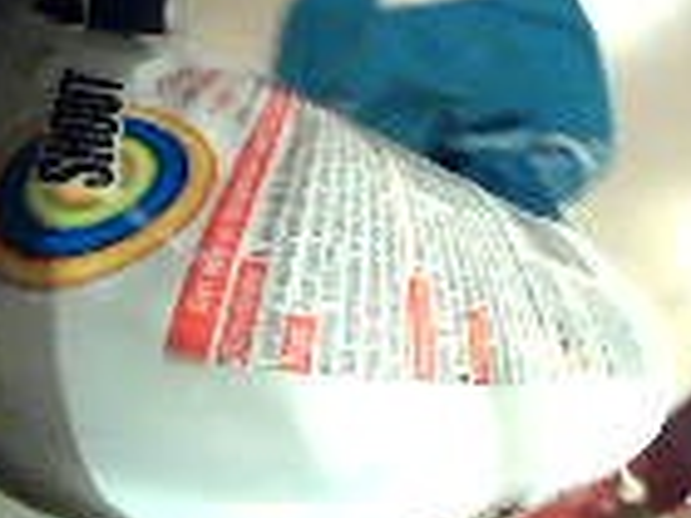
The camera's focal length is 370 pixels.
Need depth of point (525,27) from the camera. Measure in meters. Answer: The depth is 0.30 meters.
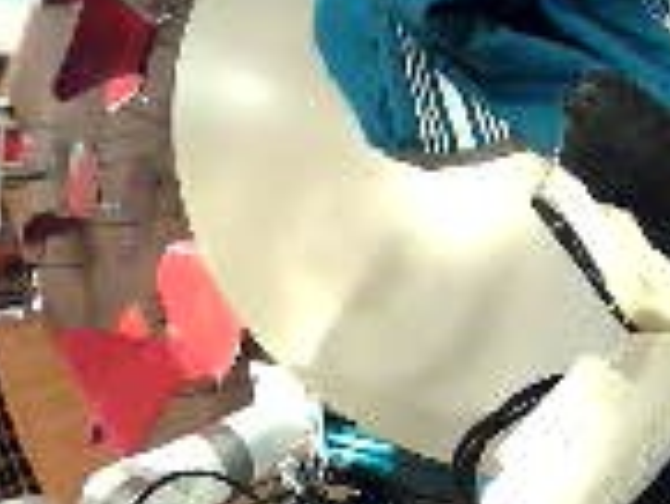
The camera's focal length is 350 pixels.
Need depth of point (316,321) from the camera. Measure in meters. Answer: The depth is 0.38 meters.
